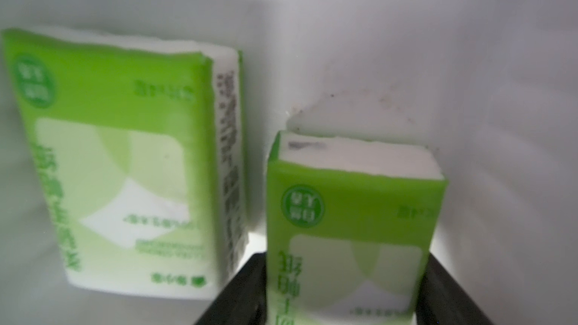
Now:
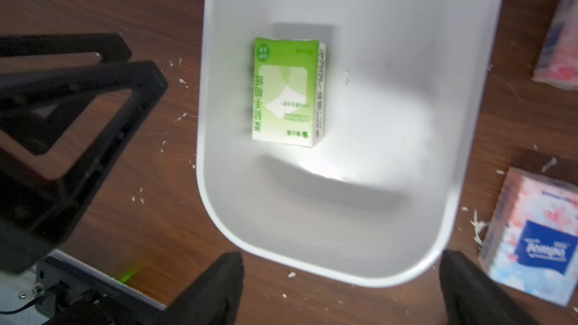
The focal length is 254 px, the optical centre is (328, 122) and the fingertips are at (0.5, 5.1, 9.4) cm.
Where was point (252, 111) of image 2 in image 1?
[48, 220]
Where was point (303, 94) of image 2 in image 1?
[180, 198]
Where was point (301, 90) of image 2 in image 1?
[170, 191]
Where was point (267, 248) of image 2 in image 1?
out of view
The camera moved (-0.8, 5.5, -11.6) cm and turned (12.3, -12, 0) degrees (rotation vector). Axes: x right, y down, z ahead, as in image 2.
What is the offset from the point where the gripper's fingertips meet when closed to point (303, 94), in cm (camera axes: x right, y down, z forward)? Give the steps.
In image 1: (180, 198)
Lens distortion: small
Without the rotation = (180, 198) rotated by (-12.3, 12, 0) degrees = (235, 252)
Parallax in y = 252 - 94 = 158 px
Pixels from centre = 252 - 122 = 130 px
Depth = (focal length * move down - pixels from centre * move ahead) / parallax = (254 * 5.5 - 130 * (-11.6)) / 158 = (1397 - (-1508)) / 158 = 2905 / 158 = 18.4 cm
Right of the camera = (x - centre x) * depth / focal length = (303 - 328) * 18.4 / 254 = -1.8 cm
Down from the camera = (y - centre y) * depth / focal length = (94 - 122) * 18.4 / 254 = -2.0 cm
From the fingertips = (right, down, depth) - fingertips = (-1.8, -2.0, 18.4) - (0.5, 5.1, 9.4) = (-2.3, -7.1, 9.0) cm
If I closed now, would that point be between the fingertips? no
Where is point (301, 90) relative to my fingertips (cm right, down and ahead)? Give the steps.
In image 1: (170, 191)
Lens distortion: small
Without the rotation = (170, 191) rotated by (-12.3, 12, 0) degrees = (227, 243)
Parallax in y = 243 - 90 = 153 px
Pixels from centre = 243 - 122 = 121 px
Depth = (focal length * move down - pixels from centre * move ahead) / parallax = (254 * 5.5 - 121 * (-11.6)) / 153 = (1397 - (-1403.6)) / 153 = 2800.6 / 153 = 18.3 cm
Right of the camera = (x - centre x) * depth / focal length = (301 - 328) * 18.3 / 254 = -1.9 cm
Down from the camera = (y - centre y) * depth / focal length = (90 - 122) * 18.3 / 254 = -2.3 cm
From the fingertips = (right, down, depth) - fingertips = (-1.9, -2.3, 18.3) - (0.5, 5.1, 9.4) = (-2.4, -7.4, 8.9) cm
If I closed now, would that point be between the fingertips? no
